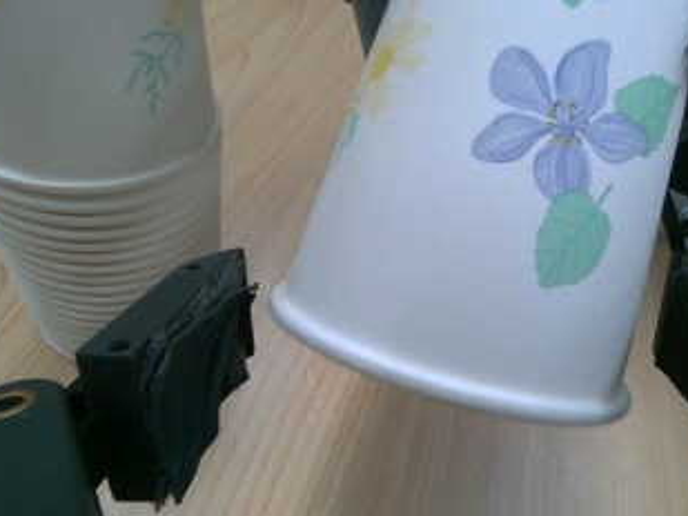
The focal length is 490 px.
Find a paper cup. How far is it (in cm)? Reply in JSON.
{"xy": [462, 285], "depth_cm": 6.8}
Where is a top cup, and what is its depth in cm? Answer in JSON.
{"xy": [72, 83], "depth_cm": 10.6}
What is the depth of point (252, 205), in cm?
26.9
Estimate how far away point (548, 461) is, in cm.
22.3
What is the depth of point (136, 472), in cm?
6.7
